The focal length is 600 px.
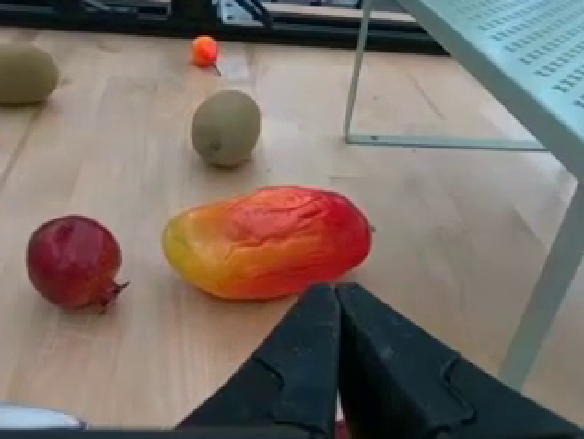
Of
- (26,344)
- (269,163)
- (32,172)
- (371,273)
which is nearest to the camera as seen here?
(26,344)

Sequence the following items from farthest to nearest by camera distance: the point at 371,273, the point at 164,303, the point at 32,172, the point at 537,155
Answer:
the point at 537,155, the point at 32,172, the point at 371,273, the point at 164,303

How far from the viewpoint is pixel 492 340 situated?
344mm

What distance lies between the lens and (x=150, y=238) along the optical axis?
1.254 feet

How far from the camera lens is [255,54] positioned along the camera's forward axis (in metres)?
0.691

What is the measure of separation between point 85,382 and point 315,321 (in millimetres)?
233

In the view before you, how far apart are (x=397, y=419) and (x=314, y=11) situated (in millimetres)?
792

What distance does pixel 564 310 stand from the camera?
374 millimetres

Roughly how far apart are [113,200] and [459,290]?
241 millimetres

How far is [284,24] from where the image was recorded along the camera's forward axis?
73.6 centimetres

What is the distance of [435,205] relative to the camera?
0.459 metres

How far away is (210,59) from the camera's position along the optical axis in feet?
2.090

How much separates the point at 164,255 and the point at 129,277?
1.12 inches

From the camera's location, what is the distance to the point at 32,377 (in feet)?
0.928

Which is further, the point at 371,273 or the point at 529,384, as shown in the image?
the point at 371,273

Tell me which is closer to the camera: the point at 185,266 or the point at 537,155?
the point at 185,266

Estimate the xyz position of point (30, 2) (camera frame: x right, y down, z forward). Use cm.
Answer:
(-31.1, -25.7, 68.5)

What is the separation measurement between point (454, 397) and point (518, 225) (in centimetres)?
41.2

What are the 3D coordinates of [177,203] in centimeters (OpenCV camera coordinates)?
(-8.1, -1.1, 42.0)

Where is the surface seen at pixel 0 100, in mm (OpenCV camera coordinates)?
(-251, -103, 500)

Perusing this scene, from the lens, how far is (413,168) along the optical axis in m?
0.503

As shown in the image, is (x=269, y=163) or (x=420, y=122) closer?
(x=269, y=163)

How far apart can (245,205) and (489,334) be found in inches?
6.26
